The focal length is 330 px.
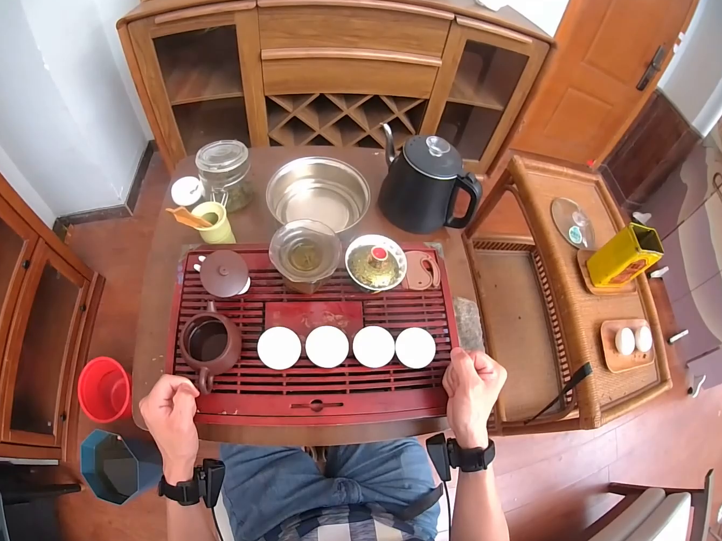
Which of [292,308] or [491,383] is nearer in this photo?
[491,383]

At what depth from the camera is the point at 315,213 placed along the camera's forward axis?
566 millimetres

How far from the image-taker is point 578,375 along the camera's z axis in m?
0.56

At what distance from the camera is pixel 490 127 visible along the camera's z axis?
1.49m

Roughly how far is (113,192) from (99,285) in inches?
15.35

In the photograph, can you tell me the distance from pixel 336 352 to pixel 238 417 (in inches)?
6.25

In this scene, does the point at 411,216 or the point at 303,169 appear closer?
the point at 303,169

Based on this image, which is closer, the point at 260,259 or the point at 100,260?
the point at 260,259

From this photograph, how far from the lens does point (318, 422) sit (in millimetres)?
400

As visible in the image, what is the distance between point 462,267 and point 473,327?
0.418ft

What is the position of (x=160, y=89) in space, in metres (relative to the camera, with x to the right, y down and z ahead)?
(-0.623, -0.600, 0.808)

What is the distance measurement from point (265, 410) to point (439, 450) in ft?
0.78

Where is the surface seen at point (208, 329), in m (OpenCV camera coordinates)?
(-0.226, 0.088, 0.453)

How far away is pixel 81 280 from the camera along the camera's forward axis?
876 millimetres

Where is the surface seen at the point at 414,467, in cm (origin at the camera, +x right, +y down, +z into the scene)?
(10.3, 34.2, 50.5)

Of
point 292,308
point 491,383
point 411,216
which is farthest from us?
point 411,216

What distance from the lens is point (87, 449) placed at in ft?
1.88

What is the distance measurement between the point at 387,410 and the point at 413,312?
0.493 ft

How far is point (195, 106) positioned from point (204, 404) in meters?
1.35

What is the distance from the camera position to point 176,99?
0.87m

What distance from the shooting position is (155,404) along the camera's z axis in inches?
11.77

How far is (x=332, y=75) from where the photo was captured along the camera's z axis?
91.1cm

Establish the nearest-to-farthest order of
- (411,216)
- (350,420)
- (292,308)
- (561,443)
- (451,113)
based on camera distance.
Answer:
(350,420) < (292,308) < (411,216) < (561,443) < (451,113)
